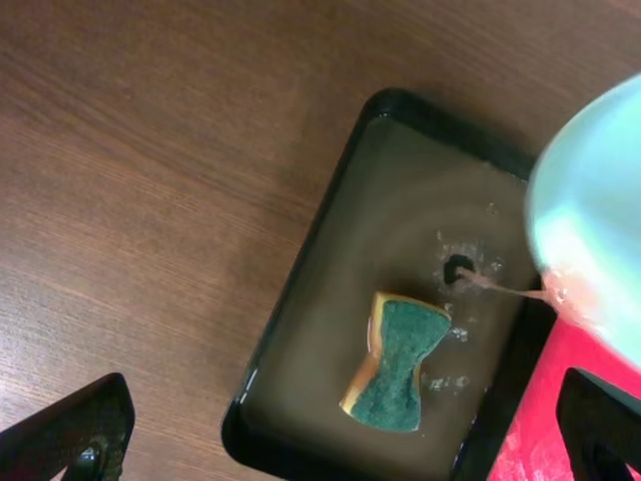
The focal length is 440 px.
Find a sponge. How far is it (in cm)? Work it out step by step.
Pixel: (407, 322)
Opposite edges: (376, 426), (415, 301)
Span in the image = √((415 − 376)² + (426 − 301)²) = 131 px
Real span ≈ 9.2 cm
Distance from the camera = focal length × real span / span in the image = 440 × 9.2 / 131 = 30.9 cm
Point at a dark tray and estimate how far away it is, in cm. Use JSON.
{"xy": [271, 454], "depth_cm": 30.4}
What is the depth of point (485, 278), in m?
0.339
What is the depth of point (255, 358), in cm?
30.2
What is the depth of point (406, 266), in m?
0.330
